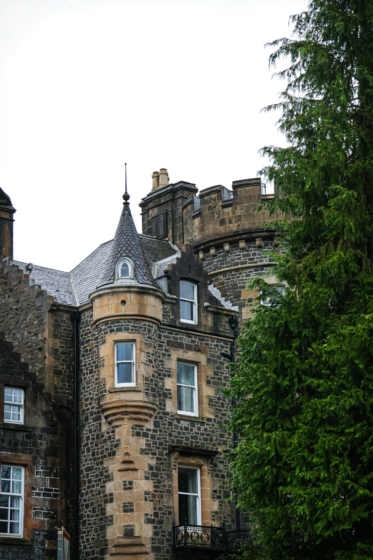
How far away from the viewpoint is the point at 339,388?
64.7 feet

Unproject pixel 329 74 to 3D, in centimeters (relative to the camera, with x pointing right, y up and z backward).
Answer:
(330, 473, -2277)

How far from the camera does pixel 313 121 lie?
2248cm

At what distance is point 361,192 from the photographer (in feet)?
70.9

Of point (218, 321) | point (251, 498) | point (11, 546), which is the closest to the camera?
point (251, 498)

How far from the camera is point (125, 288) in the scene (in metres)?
28.3

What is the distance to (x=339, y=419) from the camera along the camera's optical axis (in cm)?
1961

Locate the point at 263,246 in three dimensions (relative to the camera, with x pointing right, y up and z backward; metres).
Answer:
(2.50, 1.08, -32.00)

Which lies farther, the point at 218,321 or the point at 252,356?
the point at 218,321

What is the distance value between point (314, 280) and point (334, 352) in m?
2.40

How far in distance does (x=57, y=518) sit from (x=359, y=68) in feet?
47.7

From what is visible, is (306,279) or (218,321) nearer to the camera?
(306,279)

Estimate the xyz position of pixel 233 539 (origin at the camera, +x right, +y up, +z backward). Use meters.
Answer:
(1.36, -7.54, -28.72)

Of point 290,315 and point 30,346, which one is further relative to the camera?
point 30,346

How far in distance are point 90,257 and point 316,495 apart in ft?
55.1

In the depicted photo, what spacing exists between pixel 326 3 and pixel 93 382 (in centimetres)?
1252

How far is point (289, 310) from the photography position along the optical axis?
69.1ft

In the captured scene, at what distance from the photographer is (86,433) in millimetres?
28562

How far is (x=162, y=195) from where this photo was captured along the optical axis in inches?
1431

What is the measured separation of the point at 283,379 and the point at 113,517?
27.0ft

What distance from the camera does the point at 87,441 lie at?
28.4m

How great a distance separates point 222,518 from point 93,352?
6.13 meters

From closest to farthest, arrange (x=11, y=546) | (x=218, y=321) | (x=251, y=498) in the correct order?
1. (x=251, y=498)
2. (x=11, y=546)
3. (x=218, y=321)
